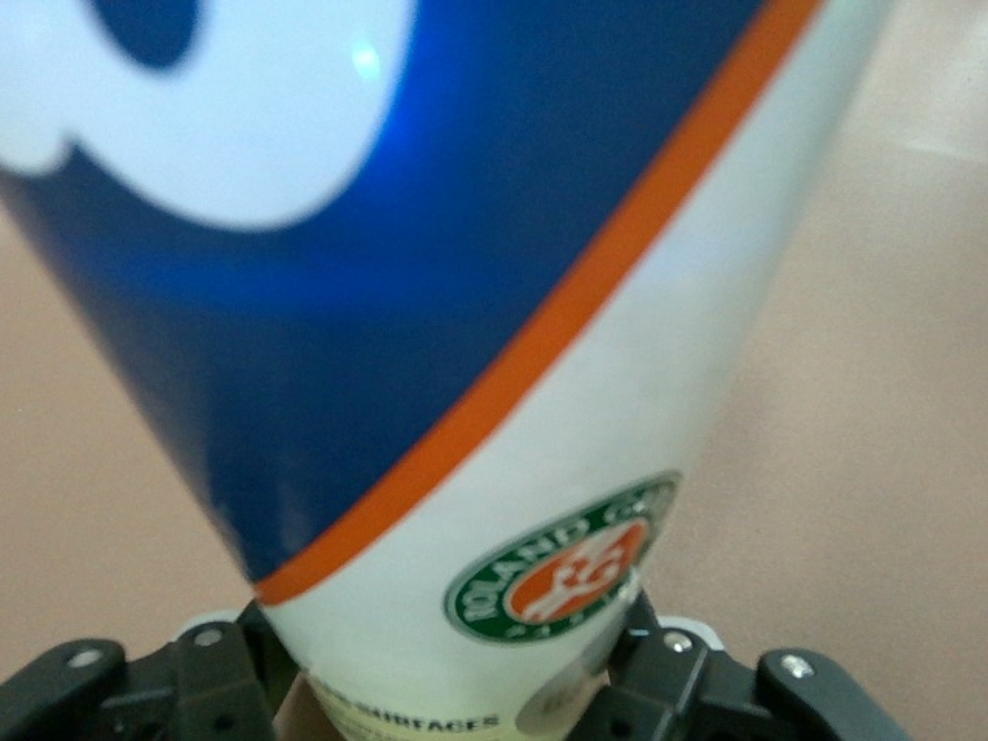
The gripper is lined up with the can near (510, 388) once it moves 12 mm to the right and 70 mm up.
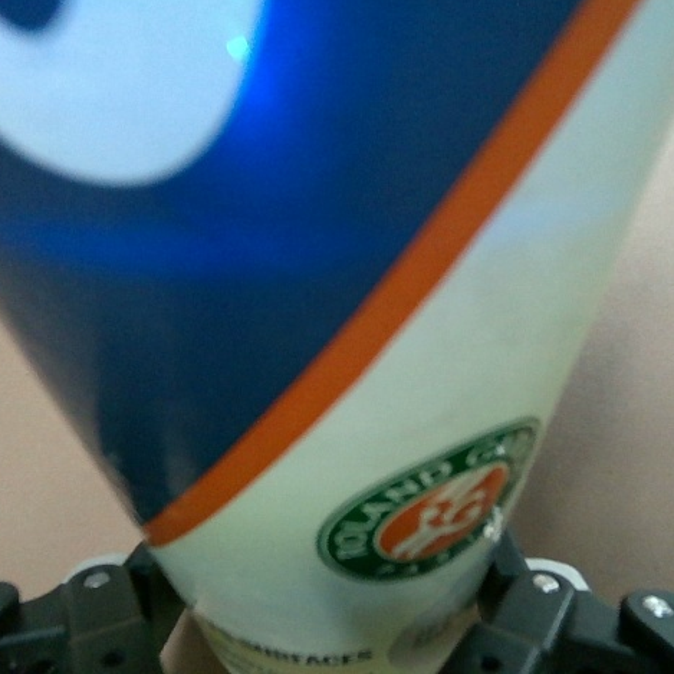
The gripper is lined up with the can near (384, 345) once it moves 12 mm to the right and 70 mm up.
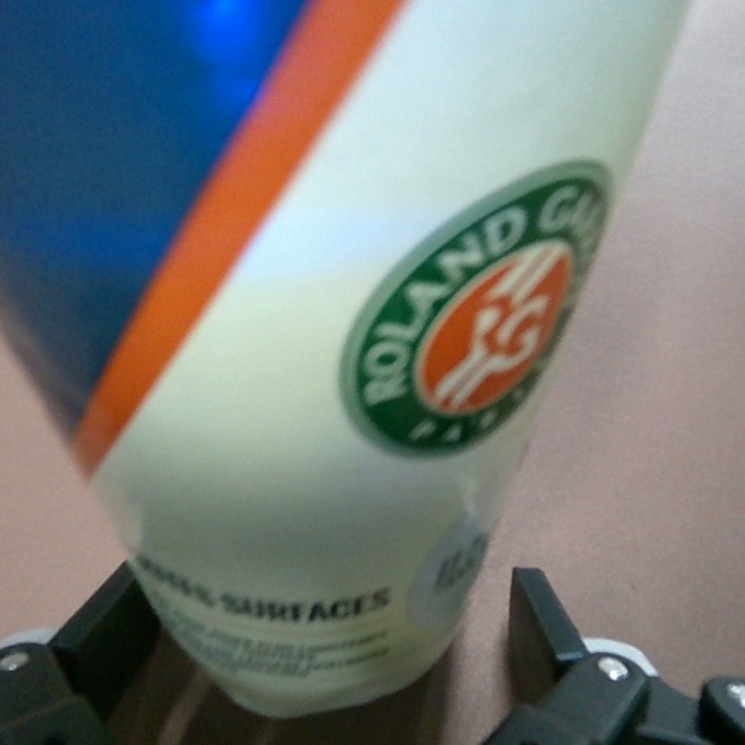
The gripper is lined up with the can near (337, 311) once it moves 7 mm to the right and 78 mm up.
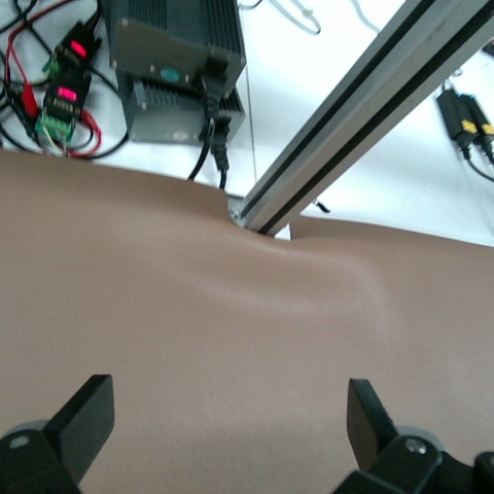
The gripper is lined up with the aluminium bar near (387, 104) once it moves 92 mm to the right and 147 mm up.
